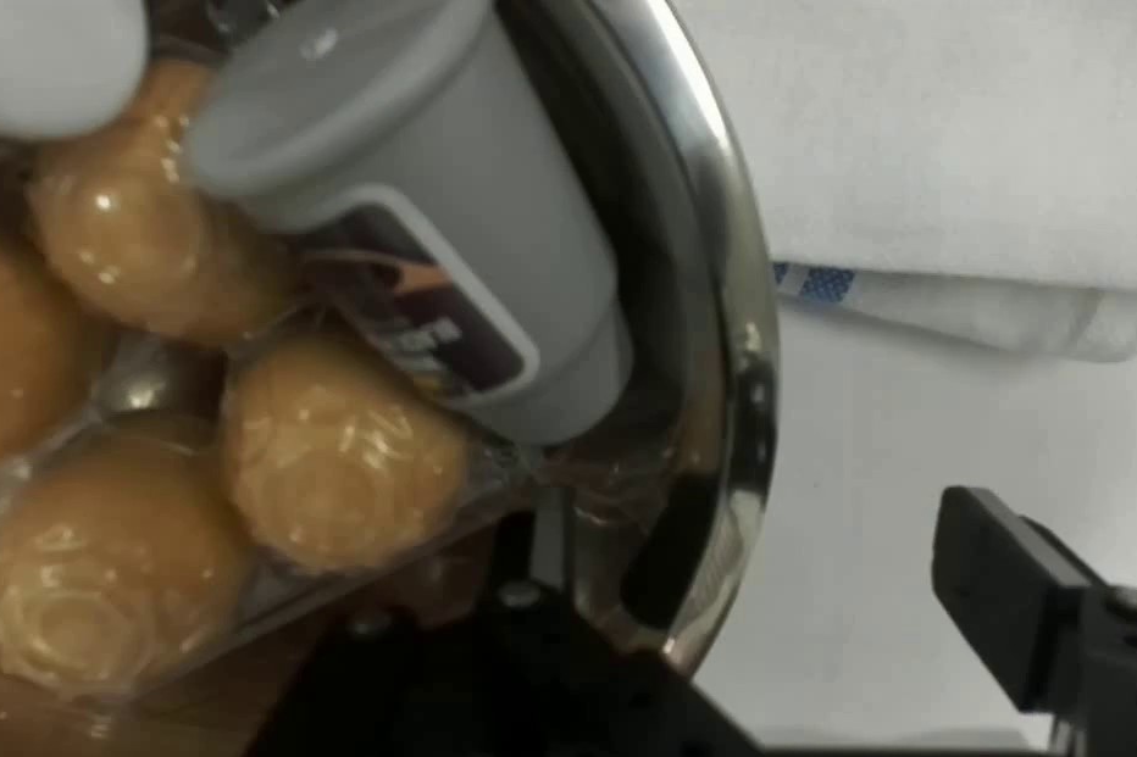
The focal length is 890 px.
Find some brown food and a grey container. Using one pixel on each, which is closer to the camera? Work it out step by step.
Brown food: pixel (348, 455), depth ≈ 12.7 cm
Grey container: pixel (370, 135), depth ≈ 9.5 cm
Depths: 9.5 < 12.7
Answer: grey container
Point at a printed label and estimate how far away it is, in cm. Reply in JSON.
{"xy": [386, 266], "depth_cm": 10.7}
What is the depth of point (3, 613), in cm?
13.1
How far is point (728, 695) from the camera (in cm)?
23.8
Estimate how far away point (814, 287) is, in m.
0.194
